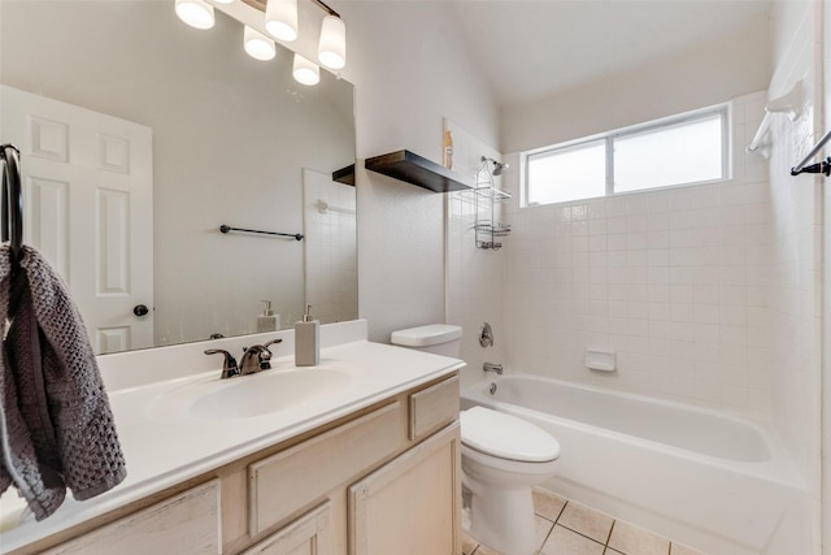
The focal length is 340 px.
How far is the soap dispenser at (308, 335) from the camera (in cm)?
109.8
